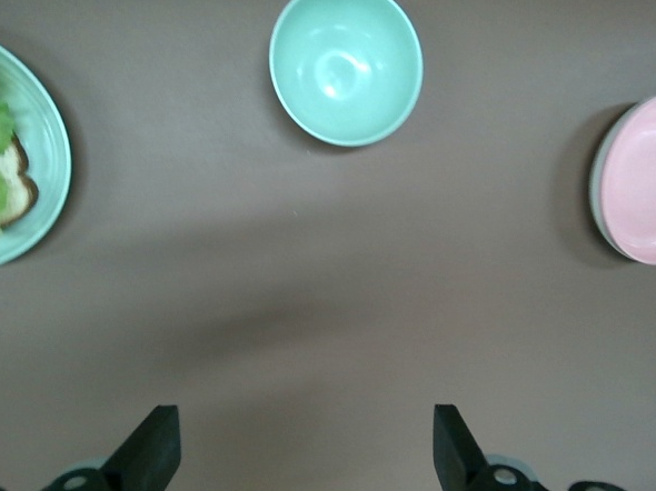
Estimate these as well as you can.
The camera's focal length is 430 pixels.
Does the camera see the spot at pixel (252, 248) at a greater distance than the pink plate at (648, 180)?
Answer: no
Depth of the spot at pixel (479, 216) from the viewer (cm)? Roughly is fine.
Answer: 48 cm
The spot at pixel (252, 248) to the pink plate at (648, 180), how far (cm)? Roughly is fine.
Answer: 48 cm
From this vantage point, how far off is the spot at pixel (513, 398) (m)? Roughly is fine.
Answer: 0.53 m
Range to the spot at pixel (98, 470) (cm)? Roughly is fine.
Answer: 11 cm
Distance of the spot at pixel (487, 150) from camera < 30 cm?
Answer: no
